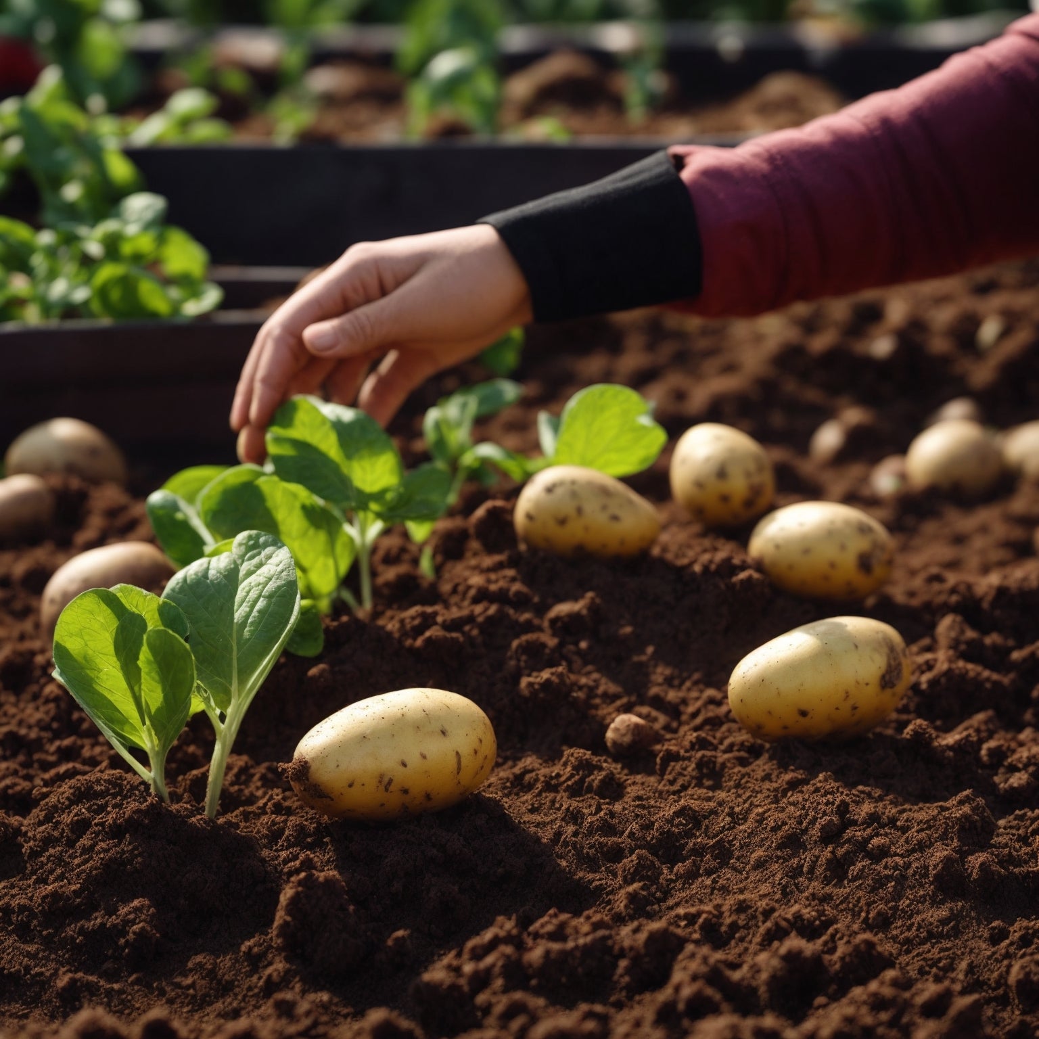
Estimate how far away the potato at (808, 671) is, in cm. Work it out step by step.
Edges: (728, 684), (911, 674)
Physical size ≈ 28.3 cm
Size in pixels = √((911 - 728)² + (684 - 674)²) = 183 px
Focal length ≈ 1200 px
Distance = focal length × physical size / size in pixels = 1200 × 28.3 / 183 = 185.6 cm
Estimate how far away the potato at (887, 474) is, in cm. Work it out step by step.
Edges: (888, 456), (888, 498)
Physical size ≈ 10.5 cm
Size in pixels = 498 - 456 = 42 px
Distance = focal length × physical size / size in pixels = 1200 × 10.5 / 42 = 300.0 cm
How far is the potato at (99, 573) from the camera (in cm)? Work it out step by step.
Edges: (40, 622), (170, 561)
Physical size ≈ 26.4 cm
Size in pixels = √((170 - 40)² + (622 - 561)²) = 144 px
Distance = focal length × physical size / size in pixels = 1200 × 26.4 / 144 = 220.0 cm
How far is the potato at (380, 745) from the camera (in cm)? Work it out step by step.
Edges: (289, 779), (494, 739)
Physical size ≈ 29.5 cm
Size in pixels = √((494 - 289)² + (779 - 739)²) = 209 px
Distance = focal length × physical size / size in pixels = 1200 × 29.5 / 209 = 169.4 cm
